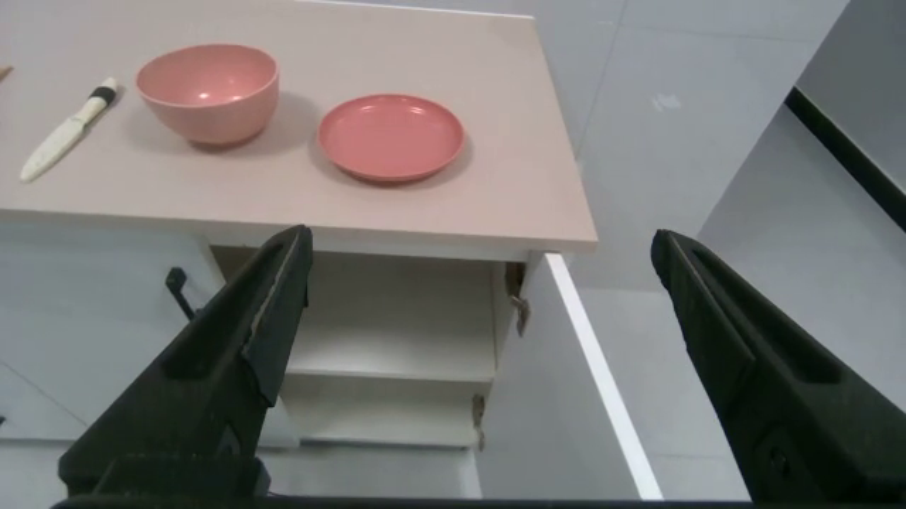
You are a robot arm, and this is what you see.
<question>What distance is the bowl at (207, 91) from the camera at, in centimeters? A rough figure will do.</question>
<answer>approx. 55 cm</answer>
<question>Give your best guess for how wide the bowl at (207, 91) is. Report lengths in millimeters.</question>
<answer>approx. 140 mm</answer>
